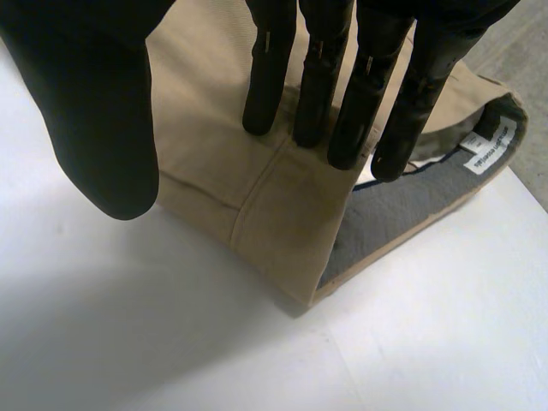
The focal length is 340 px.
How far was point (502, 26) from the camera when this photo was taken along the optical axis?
0.56 m

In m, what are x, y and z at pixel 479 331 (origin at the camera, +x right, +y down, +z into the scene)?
(0.204, 0.126, 0.326)

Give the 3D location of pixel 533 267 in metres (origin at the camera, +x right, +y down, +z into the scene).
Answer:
(0.327, 0.081, 0.416)

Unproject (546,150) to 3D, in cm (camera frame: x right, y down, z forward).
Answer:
(43.0, -8.2, 52.1)

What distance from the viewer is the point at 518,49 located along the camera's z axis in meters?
0.55

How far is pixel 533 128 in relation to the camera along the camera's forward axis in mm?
532

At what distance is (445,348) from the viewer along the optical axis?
300 millimetres

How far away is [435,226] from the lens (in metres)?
0.38

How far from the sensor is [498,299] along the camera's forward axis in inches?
14.15

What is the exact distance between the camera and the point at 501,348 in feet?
1.07

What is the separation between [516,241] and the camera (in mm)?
429

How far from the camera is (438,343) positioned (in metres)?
0.30
